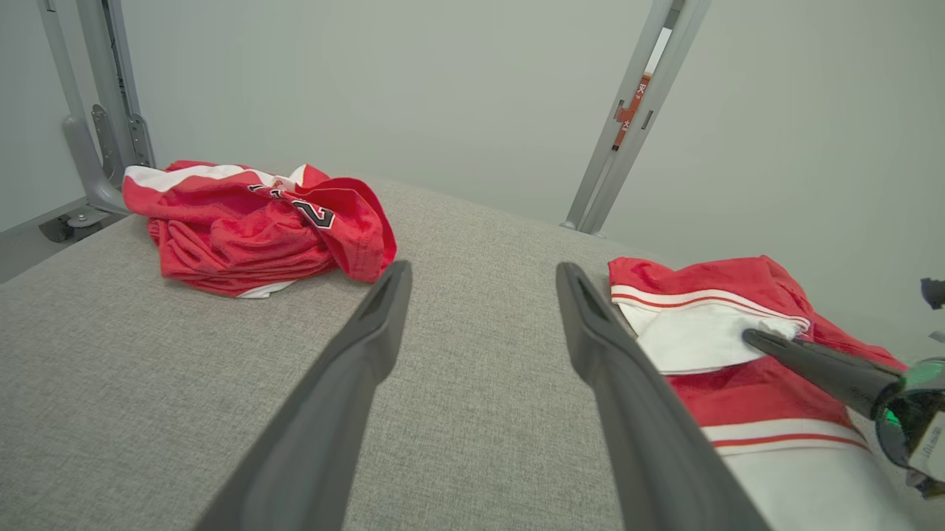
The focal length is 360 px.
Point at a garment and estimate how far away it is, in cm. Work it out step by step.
Pixel: (254, 229)
Opposite edges: (148, 227), (393, 234)
Span in pixels = sqrt((393 - 148)^2 + (234 - 227)^2) = 245 px
Actual span: about 18.2 cm
Distance from the camera = focal length * actual span / span in pixels = 360 * 18.2 / 245 = 26.7 cm
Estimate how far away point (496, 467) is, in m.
0.190
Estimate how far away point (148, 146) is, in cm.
80.7
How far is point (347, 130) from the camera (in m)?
0.744
